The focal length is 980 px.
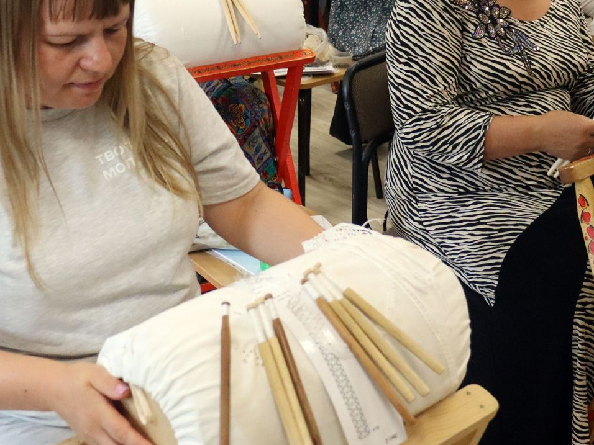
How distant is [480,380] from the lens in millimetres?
1929

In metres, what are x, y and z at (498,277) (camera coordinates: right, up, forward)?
(0.37, -0.10, 1.84)

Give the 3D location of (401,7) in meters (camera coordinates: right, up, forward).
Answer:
(0.20, 0.42, 1.89)

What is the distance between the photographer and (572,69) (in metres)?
2.00

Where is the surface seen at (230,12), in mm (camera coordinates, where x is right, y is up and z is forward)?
(-166, 522, 2419)

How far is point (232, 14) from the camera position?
243cm

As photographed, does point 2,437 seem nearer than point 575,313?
Yes

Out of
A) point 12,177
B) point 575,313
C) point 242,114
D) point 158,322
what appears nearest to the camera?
point 158,322

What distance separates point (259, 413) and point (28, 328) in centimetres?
43

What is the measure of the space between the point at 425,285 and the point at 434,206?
3.10ft

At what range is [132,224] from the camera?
1.24 metres

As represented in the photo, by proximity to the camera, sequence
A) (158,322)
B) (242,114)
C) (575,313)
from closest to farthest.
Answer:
(158,322) → (575,313) → (242,114)

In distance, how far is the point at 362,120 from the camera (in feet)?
7.03

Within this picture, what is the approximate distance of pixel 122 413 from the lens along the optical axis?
99 centimetres

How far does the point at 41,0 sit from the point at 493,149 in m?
0.99

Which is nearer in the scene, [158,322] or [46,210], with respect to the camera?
[158,322]

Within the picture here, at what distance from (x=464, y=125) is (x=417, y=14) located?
0.76 feet

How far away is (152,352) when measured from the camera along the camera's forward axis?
0.93 metres

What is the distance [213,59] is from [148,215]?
4.14 ft

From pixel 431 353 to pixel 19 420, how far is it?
56cm

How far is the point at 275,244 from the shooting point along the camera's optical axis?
139cm

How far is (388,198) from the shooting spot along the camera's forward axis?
2.16m
